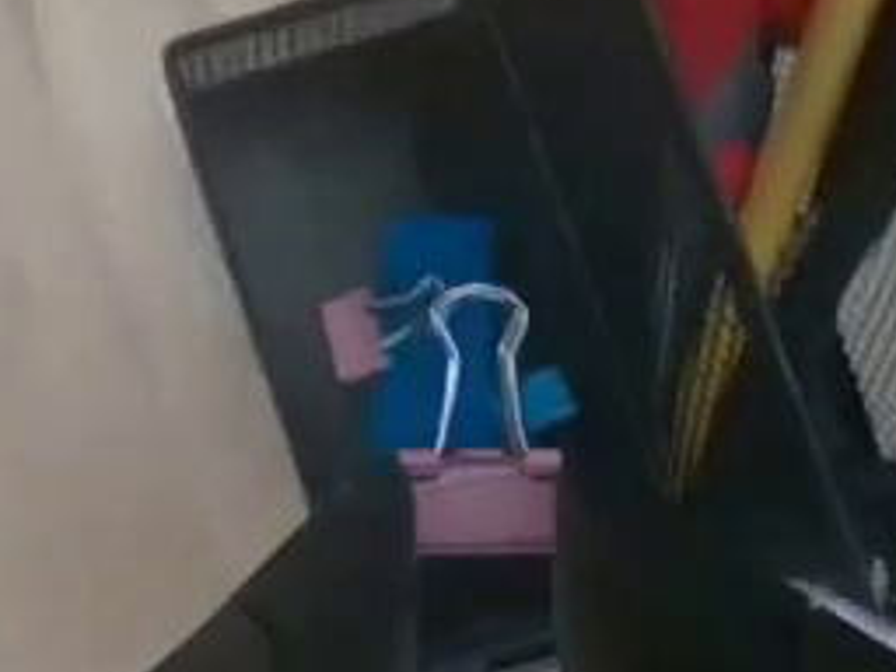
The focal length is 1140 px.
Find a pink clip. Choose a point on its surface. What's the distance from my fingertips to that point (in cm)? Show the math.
Where the fingertips would meet: pixel (470, 548), depth: about 10.9 cm
Pink clip: pixel (348, 313), depth: about 20.6 cm
Forward = object depth - fingertip depth = 20.6 - 10.9 = 9.7 cm
Right of the fingertips: about -1.3 cm
Down from the fingertips: about -2.6 cm
Straight-line distance = sqrt(forward^2 + right^2 + down^2) = sqrt(9.7^2 + (-1.3)^2 + (-2.6)^2) = 10.1 cm
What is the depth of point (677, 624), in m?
0.072
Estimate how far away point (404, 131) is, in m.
0.207
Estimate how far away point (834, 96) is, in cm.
14.0
